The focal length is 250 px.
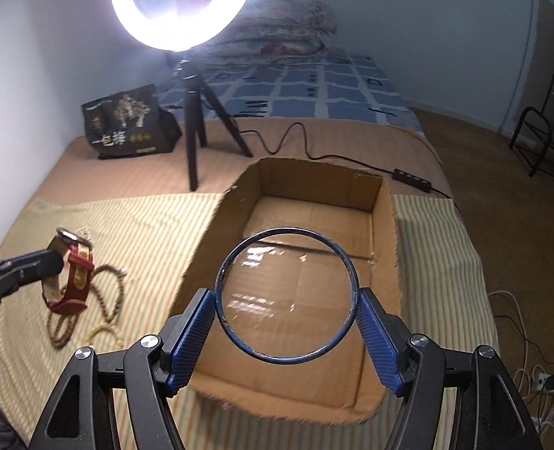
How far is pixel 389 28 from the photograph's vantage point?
998 mm

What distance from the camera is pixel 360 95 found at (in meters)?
0.661

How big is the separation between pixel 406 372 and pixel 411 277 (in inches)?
8.73

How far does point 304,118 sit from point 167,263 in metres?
0.414

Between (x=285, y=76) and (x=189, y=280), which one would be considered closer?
(x=189, y=280)

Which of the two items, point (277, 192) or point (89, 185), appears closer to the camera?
point (277, 192)

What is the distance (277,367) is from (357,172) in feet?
0.754

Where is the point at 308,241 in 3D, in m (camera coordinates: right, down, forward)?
(0.037, 0.019, 0.288)

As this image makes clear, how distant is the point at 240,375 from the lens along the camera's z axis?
19.5cm

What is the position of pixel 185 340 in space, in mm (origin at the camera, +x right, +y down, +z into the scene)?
(-32, 40, 76)

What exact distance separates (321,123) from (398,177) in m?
0.217

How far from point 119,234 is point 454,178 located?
1.177m

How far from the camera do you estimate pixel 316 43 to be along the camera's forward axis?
0.827 m

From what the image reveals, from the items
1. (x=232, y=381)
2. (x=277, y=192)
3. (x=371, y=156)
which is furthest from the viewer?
(x=371, y=156)

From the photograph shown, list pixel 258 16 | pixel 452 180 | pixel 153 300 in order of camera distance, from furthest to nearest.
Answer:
1. pixel 452 180
2. pixel 258 16
3. pixel 153 300

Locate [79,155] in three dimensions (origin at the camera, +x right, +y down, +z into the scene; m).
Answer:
(-0.560, -0.197, 0.516)

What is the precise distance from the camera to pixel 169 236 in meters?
0.314

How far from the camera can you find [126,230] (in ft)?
1.067

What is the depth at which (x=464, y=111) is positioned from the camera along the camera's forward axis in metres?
1.241

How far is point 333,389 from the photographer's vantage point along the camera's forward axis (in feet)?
0.592

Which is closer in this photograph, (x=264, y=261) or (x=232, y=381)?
(x=232, y=381)

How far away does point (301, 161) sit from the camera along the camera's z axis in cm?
29.5

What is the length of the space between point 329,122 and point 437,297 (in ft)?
1.345
